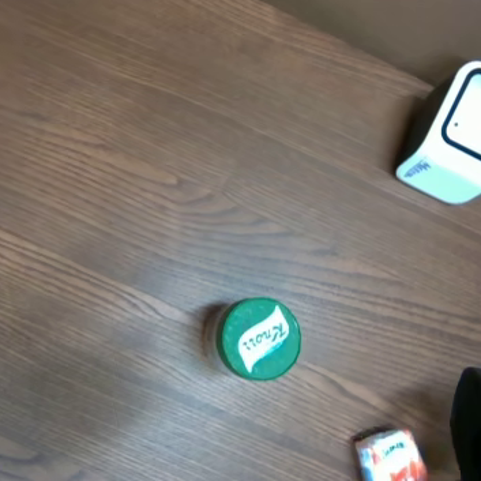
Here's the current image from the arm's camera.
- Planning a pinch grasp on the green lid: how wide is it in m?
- Somewhere near 0.068 meters.
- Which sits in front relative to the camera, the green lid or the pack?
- The nearer one is the green lid.
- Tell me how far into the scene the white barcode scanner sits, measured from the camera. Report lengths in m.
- 0.450 meters, roughly.
